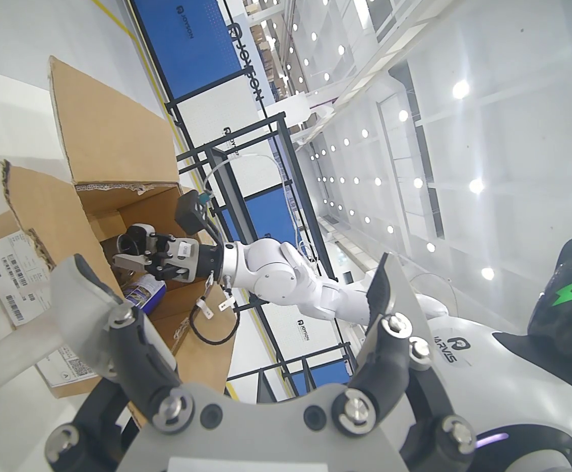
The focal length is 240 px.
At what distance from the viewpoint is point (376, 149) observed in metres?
5.796

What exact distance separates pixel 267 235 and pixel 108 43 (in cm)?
259.7

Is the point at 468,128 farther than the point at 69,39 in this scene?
Yes

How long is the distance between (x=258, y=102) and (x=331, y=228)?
414.6 centimetres

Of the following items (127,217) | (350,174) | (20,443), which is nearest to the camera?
(20,443)

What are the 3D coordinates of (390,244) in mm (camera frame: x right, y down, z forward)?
(2654, 210, 6401)

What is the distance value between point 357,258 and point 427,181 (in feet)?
7.575

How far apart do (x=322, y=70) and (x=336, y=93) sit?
3.136ft

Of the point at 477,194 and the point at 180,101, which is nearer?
the point at 180,101

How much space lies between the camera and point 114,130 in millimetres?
290

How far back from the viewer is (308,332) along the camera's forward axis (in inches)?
147.52

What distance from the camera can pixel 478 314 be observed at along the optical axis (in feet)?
15.327

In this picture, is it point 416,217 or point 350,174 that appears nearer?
point 416,217

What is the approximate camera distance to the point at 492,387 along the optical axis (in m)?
0.361

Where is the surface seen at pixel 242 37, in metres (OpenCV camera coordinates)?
(-0.541, -2.505, 3.023)

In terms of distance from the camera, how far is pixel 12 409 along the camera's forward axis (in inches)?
8.17

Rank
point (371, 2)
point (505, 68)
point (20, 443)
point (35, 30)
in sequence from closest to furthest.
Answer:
point (20, 443) < point (35, 30) < point (505, 68) < point (371, 2)

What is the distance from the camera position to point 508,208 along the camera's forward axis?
403.7 centimetres

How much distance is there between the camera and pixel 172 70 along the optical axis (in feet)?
9.197

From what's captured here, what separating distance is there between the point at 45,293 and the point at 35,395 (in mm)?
130

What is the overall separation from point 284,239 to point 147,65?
2701 mm

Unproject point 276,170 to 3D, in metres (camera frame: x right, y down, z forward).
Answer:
(-0.125, -0.855, 3.214)

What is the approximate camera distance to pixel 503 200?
407.0cm
